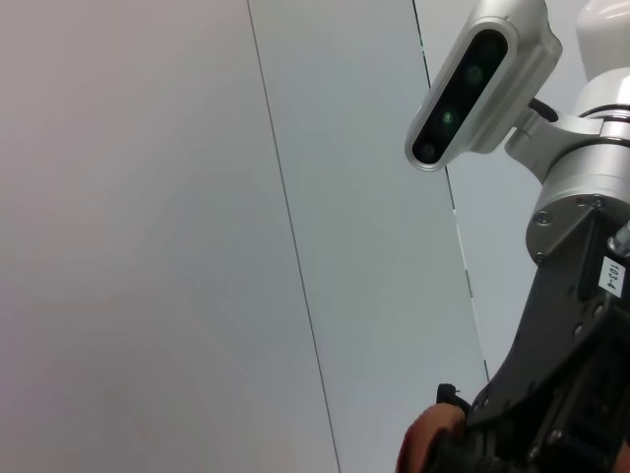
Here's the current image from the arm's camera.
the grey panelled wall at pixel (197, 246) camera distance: 0.561 metres
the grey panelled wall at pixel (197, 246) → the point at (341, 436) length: 0.283 metres
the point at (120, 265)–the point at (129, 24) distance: 0.216 metres
